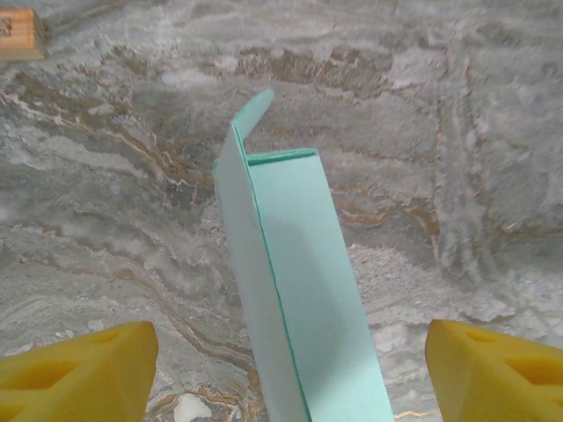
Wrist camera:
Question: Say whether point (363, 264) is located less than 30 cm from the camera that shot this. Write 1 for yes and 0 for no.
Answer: 1

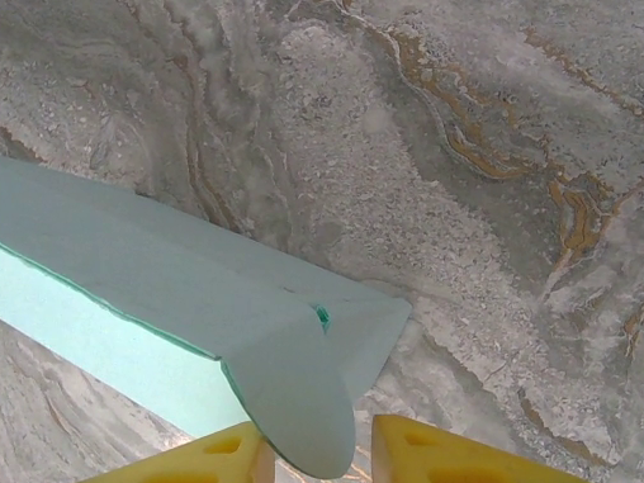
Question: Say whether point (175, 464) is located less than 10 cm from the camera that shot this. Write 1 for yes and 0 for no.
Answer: 1

